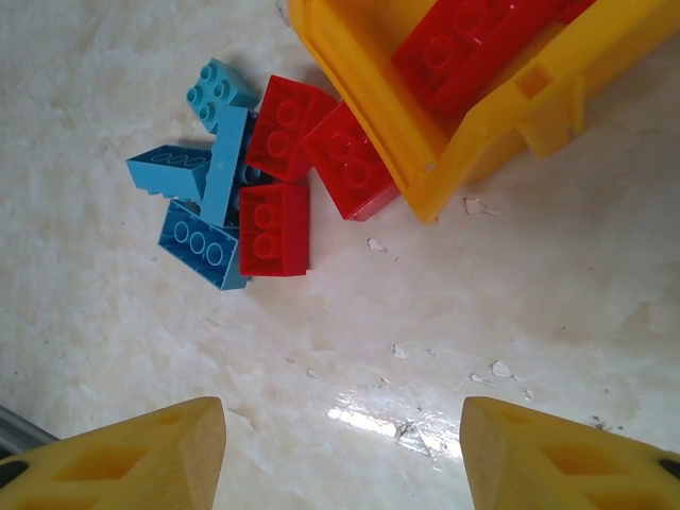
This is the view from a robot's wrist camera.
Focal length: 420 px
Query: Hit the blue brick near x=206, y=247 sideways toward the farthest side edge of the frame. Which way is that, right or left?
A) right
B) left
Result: A
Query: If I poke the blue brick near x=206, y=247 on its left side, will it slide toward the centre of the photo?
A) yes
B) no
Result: A
